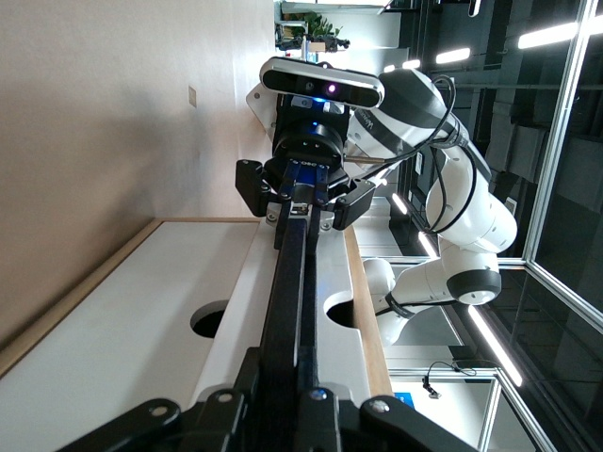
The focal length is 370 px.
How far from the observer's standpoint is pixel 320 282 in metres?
0.249

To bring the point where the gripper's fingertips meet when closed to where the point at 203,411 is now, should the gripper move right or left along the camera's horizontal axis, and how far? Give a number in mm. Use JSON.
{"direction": "left", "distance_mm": 21}

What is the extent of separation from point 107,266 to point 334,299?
186 millimetres

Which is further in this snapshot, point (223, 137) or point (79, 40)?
point (223, 137)

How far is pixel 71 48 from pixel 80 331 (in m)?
0.190

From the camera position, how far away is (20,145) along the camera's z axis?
20.7 centimetres

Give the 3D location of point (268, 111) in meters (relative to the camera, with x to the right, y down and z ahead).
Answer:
(-0.037, -0.119, 0.367)

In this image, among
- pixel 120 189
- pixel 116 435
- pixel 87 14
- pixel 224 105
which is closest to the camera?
pixel 116 435

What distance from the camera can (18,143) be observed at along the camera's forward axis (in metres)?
0.206

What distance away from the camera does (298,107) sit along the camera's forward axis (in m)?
0.334

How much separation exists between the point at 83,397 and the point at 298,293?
0.116 meters

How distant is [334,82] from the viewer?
30.6 centimetres

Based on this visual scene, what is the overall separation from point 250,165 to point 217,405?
0.239 meters

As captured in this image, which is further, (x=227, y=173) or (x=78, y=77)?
(x=227, y=173)

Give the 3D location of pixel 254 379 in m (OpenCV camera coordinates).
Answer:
(-0.018, 0.055, 0.136)

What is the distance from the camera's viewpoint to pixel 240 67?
2.653ft

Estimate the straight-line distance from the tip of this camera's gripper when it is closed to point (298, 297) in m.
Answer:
0.033

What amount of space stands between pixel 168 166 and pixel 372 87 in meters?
0.247

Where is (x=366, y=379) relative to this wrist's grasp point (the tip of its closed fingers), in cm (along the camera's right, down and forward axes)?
(4.0, 1.0, 1.1)

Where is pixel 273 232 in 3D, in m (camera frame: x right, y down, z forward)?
(-0.027, 0.002, 0.317)

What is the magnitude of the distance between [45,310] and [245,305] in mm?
129

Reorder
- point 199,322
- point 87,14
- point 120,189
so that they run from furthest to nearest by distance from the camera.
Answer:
point 120,189 > point 87,14 > point 199,322

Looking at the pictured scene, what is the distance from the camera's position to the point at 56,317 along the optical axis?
0.230m

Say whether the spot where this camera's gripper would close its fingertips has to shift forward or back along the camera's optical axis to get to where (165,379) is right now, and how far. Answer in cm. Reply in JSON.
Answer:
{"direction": "forward", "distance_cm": 2.2}

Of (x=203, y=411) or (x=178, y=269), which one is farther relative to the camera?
(x=178, y=269)

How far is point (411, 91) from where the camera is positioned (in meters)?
0.427

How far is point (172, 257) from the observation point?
30.6 cm
